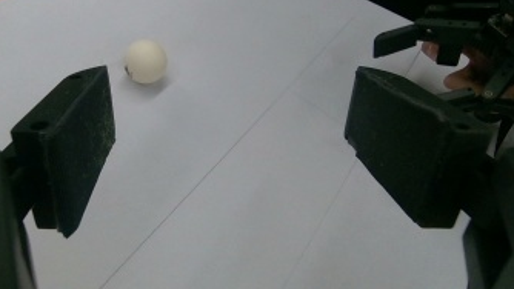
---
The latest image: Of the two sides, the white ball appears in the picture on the left.
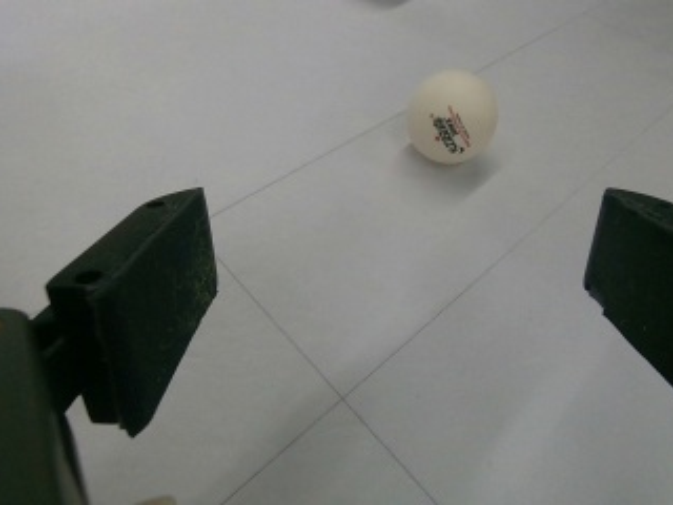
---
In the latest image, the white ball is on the right.
